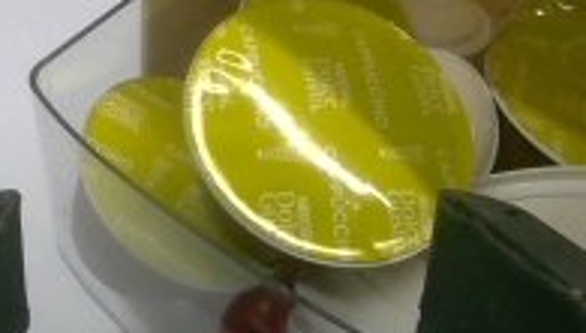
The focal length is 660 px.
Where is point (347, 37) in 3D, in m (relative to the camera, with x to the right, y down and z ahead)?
(0.013, -0.032, 0.171)

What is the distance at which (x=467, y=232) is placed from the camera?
93mm

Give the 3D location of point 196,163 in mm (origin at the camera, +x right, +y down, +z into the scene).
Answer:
(-21, -1, 142)

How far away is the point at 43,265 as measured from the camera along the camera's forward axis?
0.27 m

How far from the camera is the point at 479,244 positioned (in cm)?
9.0

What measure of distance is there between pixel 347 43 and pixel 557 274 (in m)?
0.10

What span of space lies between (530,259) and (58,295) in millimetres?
222

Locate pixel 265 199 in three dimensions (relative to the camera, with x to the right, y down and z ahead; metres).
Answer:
(-0.006, 0.007, 0.141)

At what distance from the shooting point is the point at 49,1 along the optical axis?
1.349 feet

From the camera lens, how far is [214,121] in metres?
0.15

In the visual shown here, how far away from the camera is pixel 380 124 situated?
0.16 meters

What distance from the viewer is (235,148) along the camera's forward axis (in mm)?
145

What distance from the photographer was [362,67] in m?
0.17

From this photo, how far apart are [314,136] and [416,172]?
0.92 inches

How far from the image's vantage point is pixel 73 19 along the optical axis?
15.85 inches
